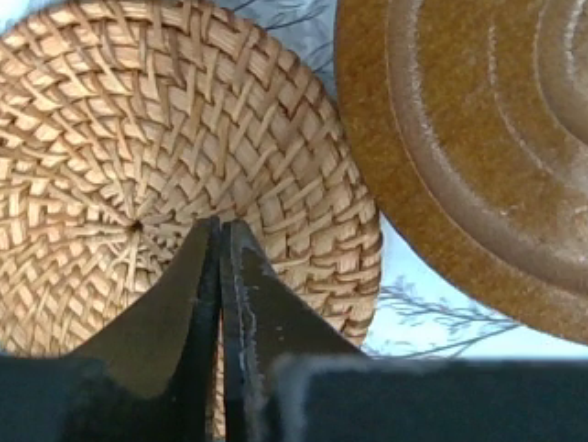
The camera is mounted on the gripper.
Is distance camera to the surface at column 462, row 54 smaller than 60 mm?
Nope
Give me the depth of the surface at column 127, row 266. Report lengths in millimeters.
Roughly 160 mm.
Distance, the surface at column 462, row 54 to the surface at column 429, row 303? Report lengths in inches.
Around 2.2 in, point to point.
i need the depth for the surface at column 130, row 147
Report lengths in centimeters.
It's about 14.9 cm away.
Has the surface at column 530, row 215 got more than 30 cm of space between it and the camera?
Nope
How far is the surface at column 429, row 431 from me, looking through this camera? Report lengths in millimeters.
I'd estimate 34 mm.
